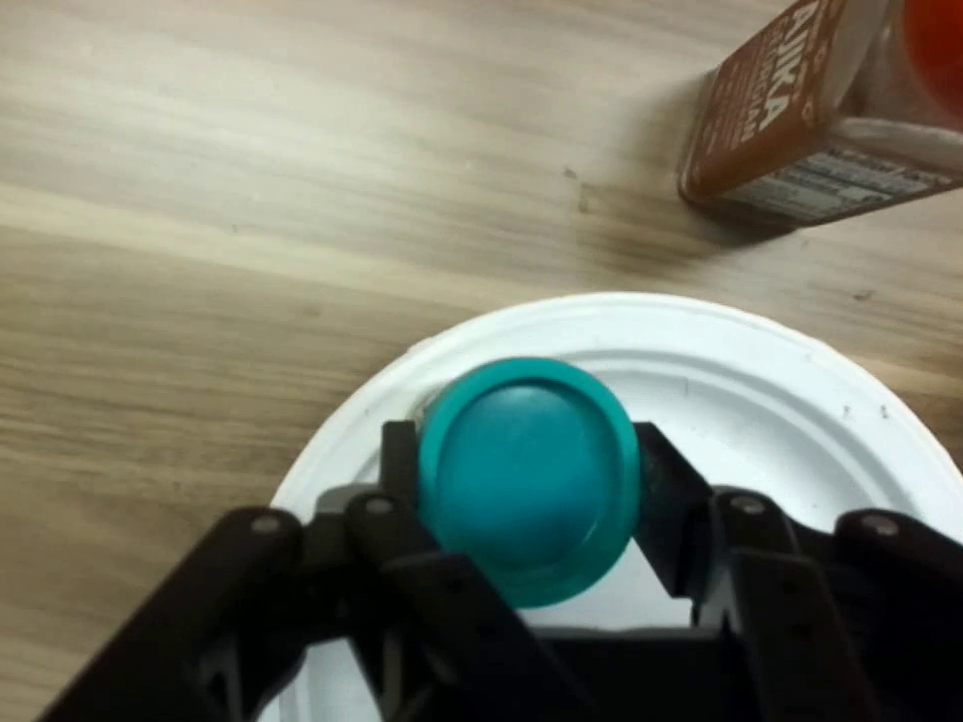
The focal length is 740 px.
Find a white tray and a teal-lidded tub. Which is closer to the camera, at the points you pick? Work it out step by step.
White tray: pixel (805, 432), depth: about 20.3 cm
Teal-lidded tub: pixel (529, 516), depth: about 15.5 cm
Compare the depths: 15.5 < 20.3
Answer: teal-lidded tub
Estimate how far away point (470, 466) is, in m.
0.156
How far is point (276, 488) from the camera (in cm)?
22.3
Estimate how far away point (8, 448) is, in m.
0.222
